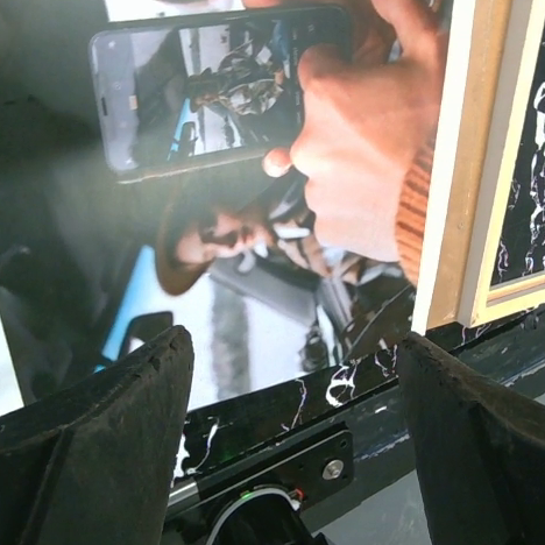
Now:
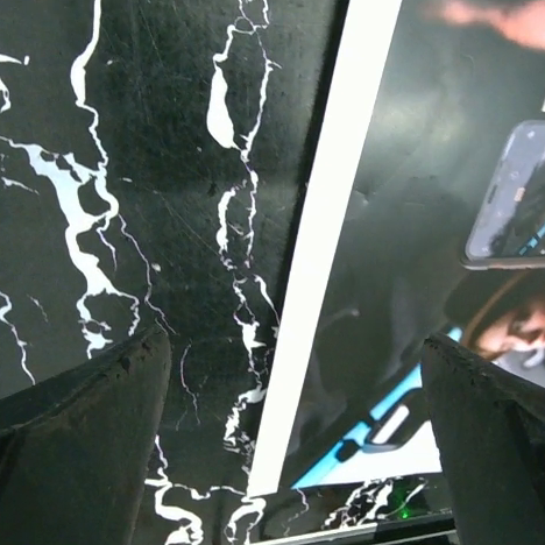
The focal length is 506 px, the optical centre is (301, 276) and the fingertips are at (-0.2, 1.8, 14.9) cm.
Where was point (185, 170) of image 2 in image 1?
out of view
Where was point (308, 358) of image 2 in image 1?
out of view
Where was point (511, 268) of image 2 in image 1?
[168, 175]
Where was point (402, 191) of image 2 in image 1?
[5, 117]
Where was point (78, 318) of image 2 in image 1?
out of view
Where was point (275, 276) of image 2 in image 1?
out of view
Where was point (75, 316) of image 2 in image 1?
out of view
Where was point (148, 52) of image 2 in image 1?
out of view
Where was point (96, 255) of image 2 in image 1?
out of view
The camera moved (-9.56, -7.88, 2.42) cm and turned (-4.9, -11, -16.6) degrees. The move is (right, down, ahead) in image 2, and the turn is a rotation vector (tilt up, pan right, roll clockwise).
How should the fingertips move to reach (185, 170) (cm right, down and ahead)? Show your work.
Match in image 1: out of view, so can't triangulate
Estimated depth ≈ 17.8 cm
Right of the camera = (x - centre x) × depth / focal length = (185 - 301) × 17.8 / 506 = -4.1 cm
Down from the camera = (y - centre y) × depth / focal length = (170 - 276) × 17.8 / 506 = -3.7 cm
Offset = (right, down, depth) - fingertips = (-4.1, -3.7, 17.8) - (-0.2, 1.8, 14.9) = (-3.9, -5.5, 2.9) cm
Between the fingers? no
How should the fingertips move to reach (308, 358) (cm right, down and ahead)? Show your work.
Match in image 1: out of view, so can't triangulate
Estimated depth ≈ 23.5 cm
Right of the camera = (x - centre x) × depth / focal length = (308 - 301) × 23.5 / 506 = 0.3 cm
Down from the camera = (y - centre y) × depth / focal length = (358 - 276) × 23.5 / 506 = 3.8 cm
Offset = (right, down, depth) - fingertips = (0.3, 3.8, 23.5) - (-0.2, 1.8, 14.9) = (0.5, 2.0, 8.6) cm
Between the fingers? no
